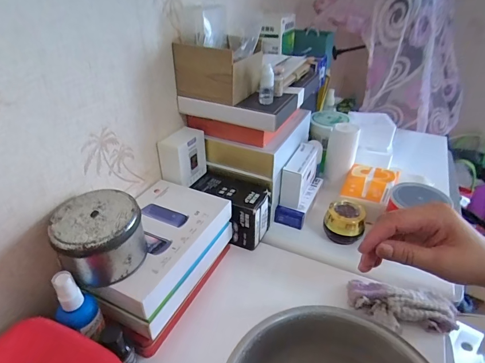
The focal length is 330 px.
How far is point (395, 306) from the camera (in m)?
0.422
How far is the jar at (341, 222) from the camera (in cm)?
56.2
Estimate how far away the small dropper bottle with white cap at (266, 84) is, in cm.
49.4
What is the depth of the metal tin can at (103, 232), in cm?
37.0
